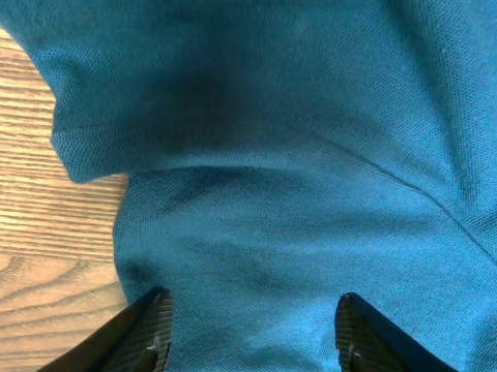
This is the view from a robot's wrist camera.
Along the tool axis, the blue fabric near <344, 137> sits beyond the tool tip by 57 millimetres.
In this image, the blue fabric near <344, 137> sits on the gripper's right.
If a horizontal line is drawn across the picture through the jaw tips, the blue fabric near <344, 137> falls above it.
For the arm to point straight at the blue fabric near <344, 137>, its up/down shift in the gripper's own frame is 31 millimetres up.
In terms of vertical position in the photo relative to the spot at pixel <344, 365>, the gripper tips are further up.
